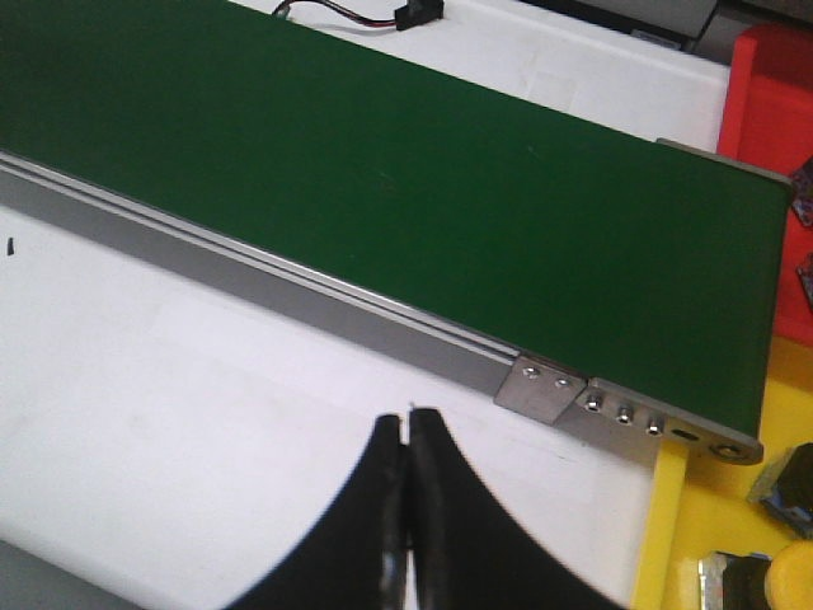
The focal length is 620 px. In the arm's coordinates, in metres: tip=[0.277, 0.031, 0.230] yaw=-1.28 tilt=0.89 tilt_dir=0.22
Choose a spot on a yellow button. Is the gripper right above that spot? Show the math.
Yellow button: pixel (789, 578)
Going straight down, the gripper lands at: (384, 583)
Error right in the image ~ 0.156 m
Error up in the image ~ -0.007 m
Image right, in the arm's axes = (cos(yaw), sin(yaw)) = (cos(-1.28), sin(-1.28)) = (0.287, -0.958)
Image up, in the arm's axes = (-sin(yaw), cos(yaw)) = (0.958, 0.287)
Move = error right * image right + error up * image up = 0.156 * (0.287, -0.958) + (-0.007) * (0.958, 0.287) = (0.038, -0.151) m
Target = tip + move = (0.277, 0.031) + (0.038, -0.151) = (0.315, -0.120) m
Distance to move = sqrt(0.038**2 + (-0.151)**2) = 0.156 m
Lined up (within 0.02 m)? 0.156 >= 0.02, so no
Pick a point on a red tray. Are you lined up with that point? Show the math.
Red tray: pixel (766, 132)
Going straight down, the gripper lands at: (384, 583)
Error right in the image ~ 0.275 m
Error up in the image ~ 0.291 m
Image right, in the arm's axes = (cos(yaw), sin(yaw)) = (cos(-1.28), sin(-1.28)) = (0.287, -0.958)
Image up, in the arm's axes = (-sin(yaw), cos(yaw)) = (0.958, 0.287)
Move = error right * image right + error up * image up = 0.275 * (0.287, -0.958) + 0.291 * (0.958, 0.287) = (0.358, -0.180) m
Target = tip + move = (0.277, 0.031) + (0.358, -0.180) = (0.635, -0.149) m
Distance to move = sqrt(0.358**2 + (-0.180)**2) = 0.401 m
Lined up (within 0.02 m)? 0.401 >= 0.02, so no
